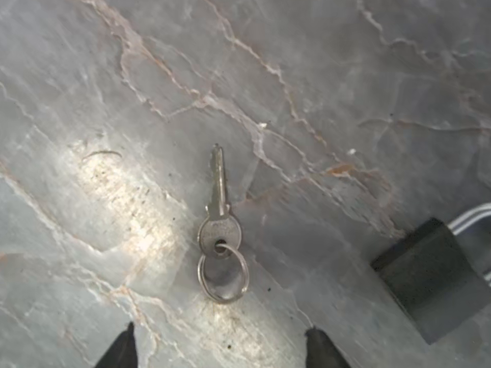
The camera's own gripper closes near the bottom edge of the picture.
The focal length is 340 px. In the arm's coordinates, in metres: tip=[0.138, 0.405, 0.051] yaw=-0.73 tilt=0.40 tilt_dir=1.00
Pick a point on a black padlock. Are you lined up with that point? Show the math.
Black padlock: at (430, 278)
Where the gripper would land: (224, 284)
Offset right in the picture ≈ 0.071 m
Offset up in the picture ≈ 0.009 m
Picture right, in the arm's axes = (cos(yaw), sin(yaw)) = (cos(-0.73), sin(-0.73)) = (0.745, -0.667)
Picture up, in the arm's axes = (-sin(yaw), cos(yaw)) = (0.667, 0.745)
Move = offset right · picture right + offset up · picture up = 0.071 · (0.745, -0.667) + 0.009 · (0.667, 0.745) = (0.059, -0.041) m
Target = tip + move = (0.138, 0.405) + (0.059, -0.041) = (0.197, 0.364) m
Length of the move = √(0.059² + (-0.041)²) = 0.072 m
Lined up (within 0.02 m)? 0.072 ≥ 0.02, so no
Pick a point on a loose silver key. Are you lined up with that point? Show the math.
Loose silver key: at (219, 209)
Where the gripper would land: (224, 284)
Offset right in the picture ≈ -0.002 m
Offset up in the picture ≈ 0.028 m
Picture right, in the arm's axes = (cos(yaw), sin(yaw)) = (cos(-0.73), sin(-0.73)) = (0.745, -0.667)
Picture up, in the arm's axes = (-sin(yaw), cos(yaw)) = (0.667, 0.745)
Move = offset right · picture right + offset up · picture up = -0.002 · (0.745, -0.667) + 0.028 · (0.667, 0.745) = (0.017, 0.022) m
Target = tip + move = (0.138, 0.405) + (0.017, 0.022) = (0.155, 0.427) m
Length of the move = √(0.017² + 0.022²) = 0.028 m
Lined up (within 0.02 m)? 0.028 ≥ 0.02, so no
